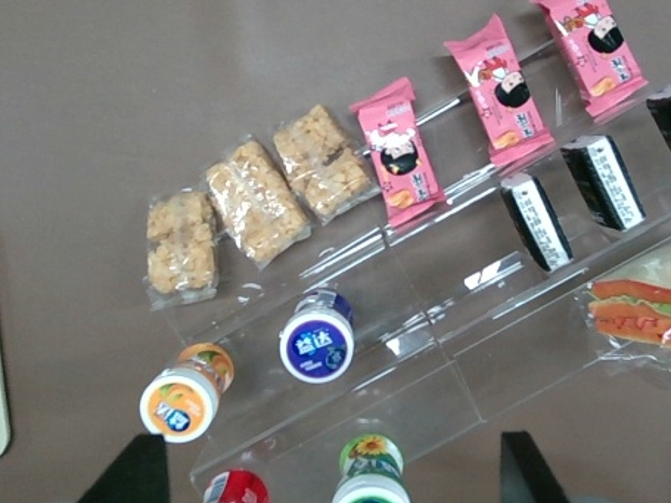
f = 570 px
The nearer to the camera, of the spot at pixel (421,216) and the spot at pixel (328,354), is the spot at pixel (328,354).
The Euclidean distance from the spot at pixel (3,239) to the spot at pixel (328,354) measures 15.4 inches.
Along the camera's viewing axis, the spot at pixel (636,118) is 21.2 inches out.
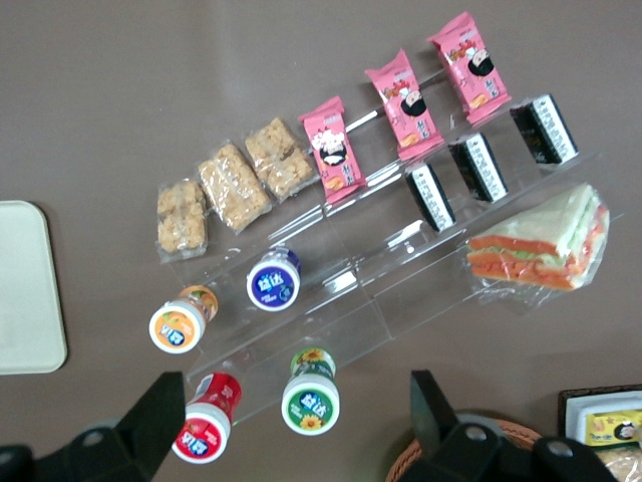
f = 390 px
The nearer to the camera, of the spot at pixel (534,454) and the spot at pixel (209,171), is the spot at pixel (534,454).
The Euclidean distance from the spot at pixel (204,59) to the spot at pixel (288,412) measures 18.2 inches.
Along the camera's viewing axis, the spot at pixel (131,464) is 3.1 inches out.
